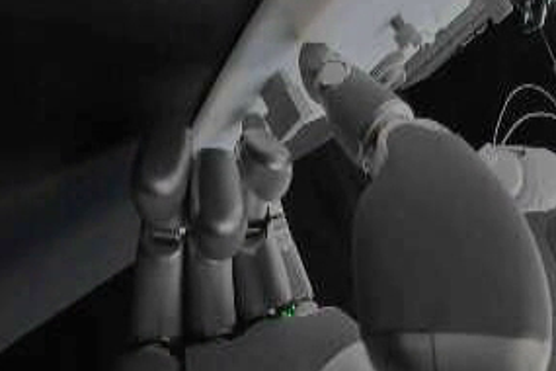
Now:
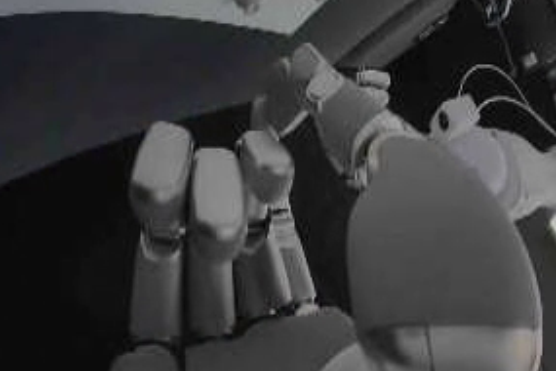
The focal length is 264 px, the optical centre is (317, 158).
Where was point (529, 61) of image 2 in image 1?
out of view
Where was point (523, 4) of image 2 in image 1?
out of view
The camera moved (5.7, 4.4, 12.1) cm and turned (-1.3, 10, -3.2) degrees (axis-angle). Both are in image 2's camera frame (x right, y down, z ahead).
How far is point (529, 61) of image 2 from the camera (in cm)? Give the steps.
Match in image 1: out of view, so can't triangulate
Depth by eye ~ 97.2 cm
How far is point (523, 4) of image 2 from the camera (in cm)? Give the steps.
Match in image 1: out of view, so can't triangulate
Depth by eye ~ 91.4 cm
